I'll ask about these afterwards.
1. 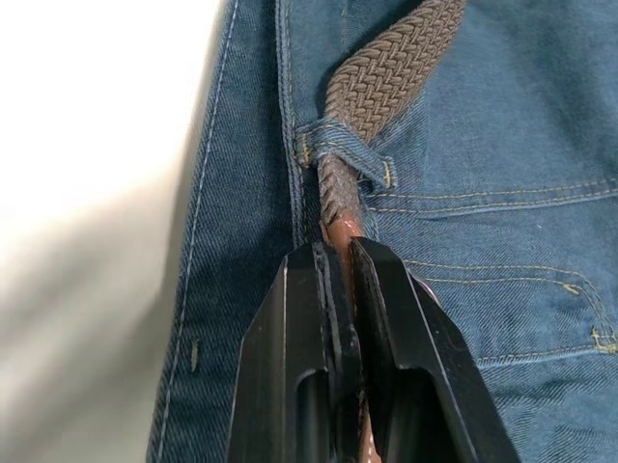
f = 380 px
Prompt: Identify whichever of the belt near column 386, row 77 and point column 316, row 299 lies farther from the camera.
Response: The belt near column 386, row 77.

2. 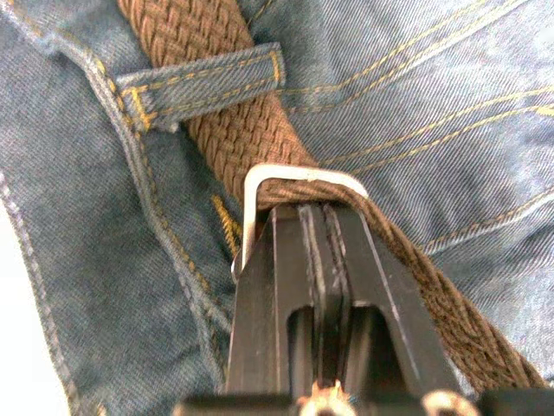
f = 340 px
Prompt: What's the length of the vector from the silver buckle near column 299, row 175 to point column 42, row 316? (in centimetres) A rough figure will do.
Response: 8 cm.

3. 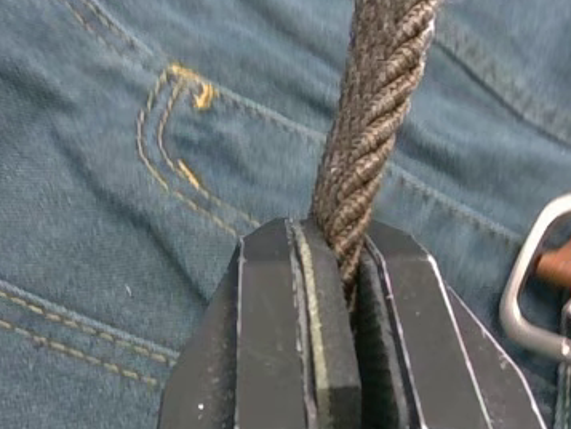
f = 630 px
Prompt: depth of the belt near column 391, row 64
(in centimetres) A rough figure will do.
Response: 8 cm.

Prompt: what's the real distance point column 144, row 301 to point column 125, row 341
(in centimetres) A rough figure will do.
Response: 1 cm.

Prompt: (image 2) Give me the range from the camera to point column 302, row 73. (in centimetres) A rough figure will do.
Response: 11 cm.

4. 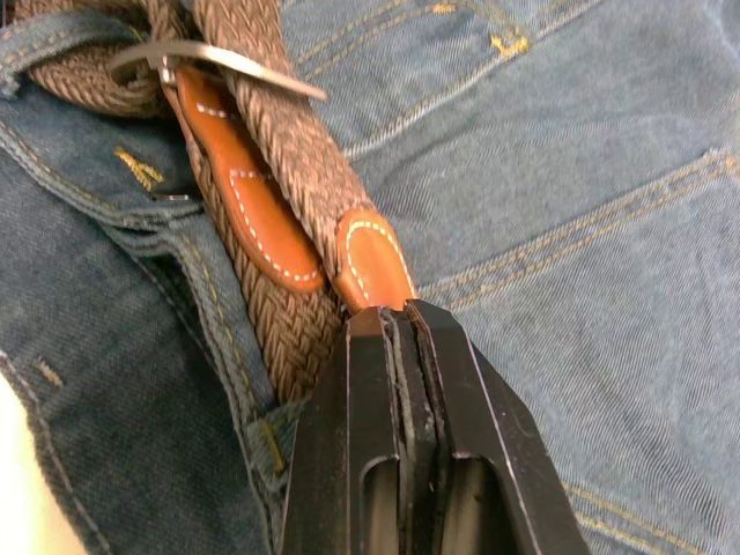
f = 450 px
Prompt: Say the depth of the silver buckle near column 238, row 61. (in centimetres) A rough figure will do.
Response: 9 cm.

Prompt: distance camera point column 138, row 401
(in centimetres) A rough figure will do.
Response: 11 cm.

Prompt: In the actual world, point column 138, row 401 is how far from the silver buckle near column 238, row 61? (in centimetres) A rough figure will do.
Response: 9 cm.

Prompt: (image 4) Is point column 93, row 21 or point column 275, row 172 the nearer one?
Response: Point column 275, row 172.

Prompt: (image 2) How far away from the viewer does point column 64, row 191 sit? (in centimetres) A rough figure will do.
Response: 10 cm.

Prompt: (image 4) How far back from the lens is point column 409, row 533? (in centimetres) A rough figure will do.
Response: 6 cm.

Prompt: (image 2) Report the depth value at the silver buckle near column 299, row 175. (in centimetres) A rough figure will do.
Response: 8 cm.

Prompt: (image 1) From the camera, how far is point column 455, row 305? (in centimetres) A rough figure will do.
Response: 13 cm.

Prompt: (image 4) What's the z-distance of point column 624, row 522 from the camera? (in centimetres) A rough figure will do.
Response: 12 cm.

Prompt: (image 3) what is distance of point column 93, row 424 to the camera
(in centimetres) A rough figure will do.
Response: 14 cm.

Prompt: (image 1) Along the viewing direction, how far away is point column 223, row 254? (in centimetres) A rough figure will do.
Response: 11 cm.

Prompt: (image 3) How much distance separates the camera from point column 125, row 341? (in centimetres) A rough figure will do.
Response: 16 cm.

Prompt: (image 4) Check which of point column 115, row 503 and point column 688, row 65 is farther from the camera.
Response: Point column 688, row 65.

